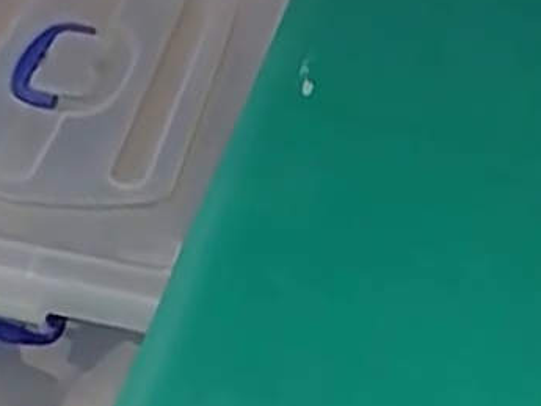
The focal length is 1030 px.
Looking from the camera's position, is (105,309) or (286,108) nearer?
(105,309)

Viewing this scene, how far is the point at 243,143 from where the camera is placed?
111.7 centimetres

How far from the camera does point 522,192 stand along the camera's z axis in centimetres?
90.8

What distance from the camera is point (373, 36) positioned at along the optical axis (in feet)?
2.802

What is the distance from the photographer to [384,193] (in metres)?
1.014

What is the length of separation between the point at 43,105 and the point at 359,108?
32.7 centimetres

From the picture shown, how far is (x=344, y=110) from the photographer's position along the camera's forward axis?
0.967 m

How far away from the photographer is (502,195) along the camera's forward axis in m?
0.915

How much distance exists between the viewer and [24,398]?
1.127 meters

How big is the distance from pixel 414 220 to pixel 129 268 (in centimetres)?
29.5

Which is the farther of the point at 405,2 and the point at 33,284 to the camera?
the point at 33,284

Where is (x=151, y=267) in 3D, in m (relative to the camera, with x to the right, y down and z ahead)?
(-0.101, 0.054, 0.869)

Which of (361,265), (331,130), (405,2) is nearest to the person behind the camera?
(405,2)

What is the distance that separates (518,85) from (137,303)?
36.0cm

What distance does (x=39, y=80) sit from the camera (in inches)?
41.57

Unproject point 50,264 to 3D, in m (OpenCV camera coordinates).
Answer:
(-0.187, 0.052, 0.871)

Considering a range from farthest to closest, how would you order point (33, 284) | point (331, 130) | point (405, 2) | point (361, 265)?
point (361, 265) → point (331, 130) → point (33, 284) → point (405, 2)

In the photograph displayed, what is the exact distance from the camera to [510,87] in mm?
866

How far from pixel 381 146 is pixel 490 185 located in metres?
0.117

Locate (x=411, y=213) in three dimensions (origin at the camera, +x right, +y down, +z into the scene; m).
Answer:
(0.138, 0.011, 1.013)

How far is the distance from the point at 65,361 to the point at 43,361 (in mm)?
34

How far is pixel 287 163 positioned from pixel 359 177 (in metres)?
0.079

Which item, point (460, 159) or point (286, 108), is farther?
point (286, 108)
